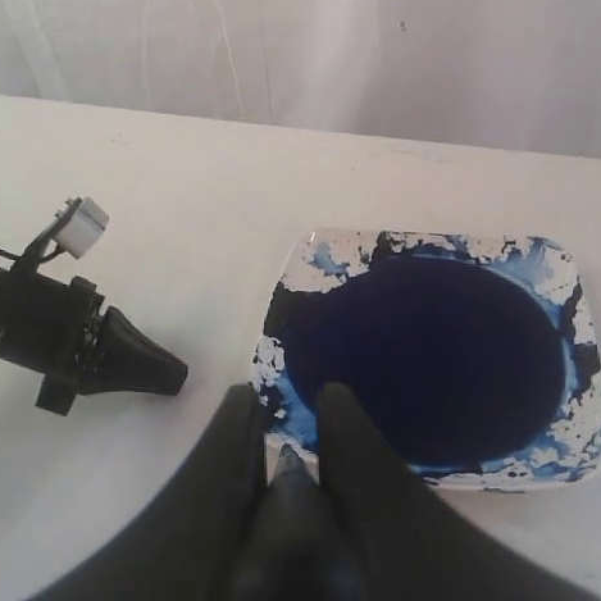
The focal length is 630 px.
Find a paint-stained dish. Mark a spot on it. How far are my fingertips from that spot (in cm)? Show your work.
Where the fingertips would meet: pixel (285, 443), depth: about 12.0 cm
Paint-stained dish: pixel (461, 341), depth: about 47.3 cm
Forward = object depth - fingertip depth = 47.3 - 12.0 = 35.3 cm
Right of the fingertips: about 13.7 cm
Down from the fingertips: about 2.3 cm
Total distance = sqrt(forward^2 + right^2 + down^2) = sqrt(35.3^2 + 13.7^2 + 2.3^2) = 37.9 cm
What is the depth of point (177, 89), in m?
0.925
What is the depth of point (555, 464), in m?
0.388
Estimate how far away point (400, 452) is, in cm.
40.8
